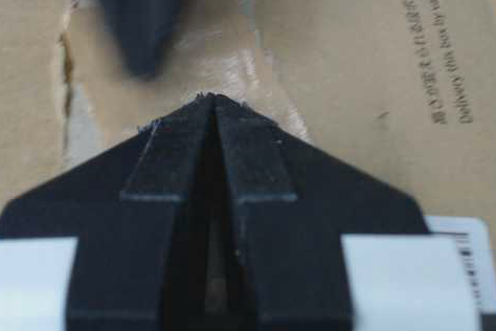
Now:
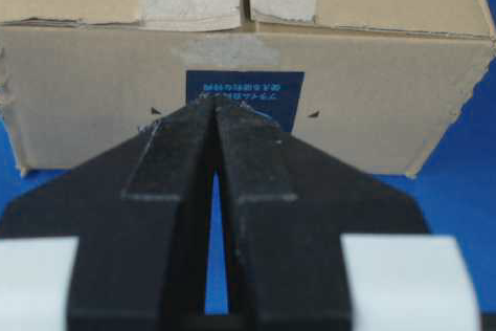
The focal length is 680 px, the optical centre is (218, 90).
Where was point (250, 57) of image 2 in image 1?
out of view
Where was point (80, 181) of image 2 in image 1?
on the gripper
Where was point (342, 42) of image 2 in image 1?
out of view
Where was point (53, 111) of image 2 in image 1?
out of view
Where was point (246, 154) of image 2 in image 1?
on the gripper
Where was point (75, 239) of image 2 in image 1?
on the gripper
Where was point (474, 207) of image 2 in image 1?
out of view
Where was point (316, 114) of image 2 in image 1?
out of view
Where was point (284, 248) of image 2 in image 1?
on the gripper
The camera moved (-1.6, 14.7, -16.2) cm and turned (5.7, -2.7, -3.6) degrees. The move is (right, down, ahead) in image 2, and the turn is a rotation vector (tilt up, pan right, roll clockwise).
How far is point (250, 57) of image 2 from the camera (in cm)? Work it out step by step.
Same point in image 1: out of view, so can't triangulate
Depth ≈ 27.6 cm
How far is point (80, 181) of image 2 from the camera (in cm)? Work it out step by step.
Same point in image 1: it moves with the camera, so can't triangulate
Depth ≈ 10.5 cm
